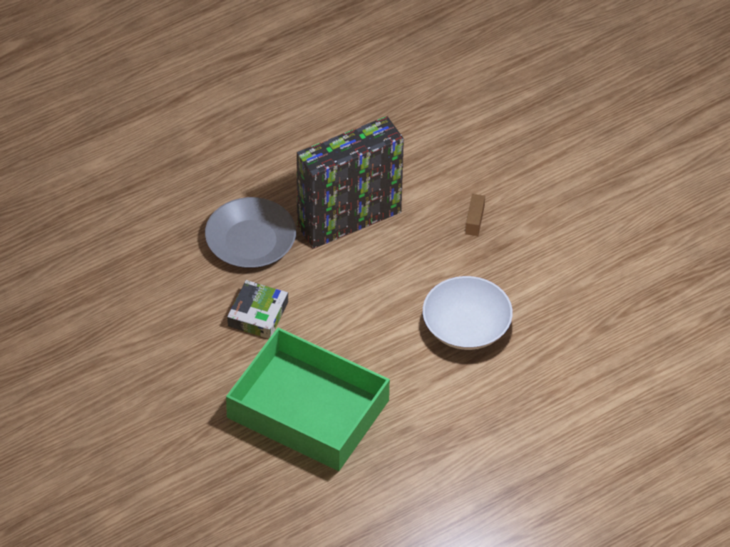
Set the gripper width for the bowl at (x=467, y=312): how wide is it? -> The bowl at (x=467, y=312): about 0.15 m.
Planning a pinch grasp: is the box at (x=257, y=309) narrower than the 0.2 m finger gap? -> yes
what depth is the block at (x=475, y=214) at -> 5.03 m.
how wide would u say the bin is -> It's about 0.23 m across.
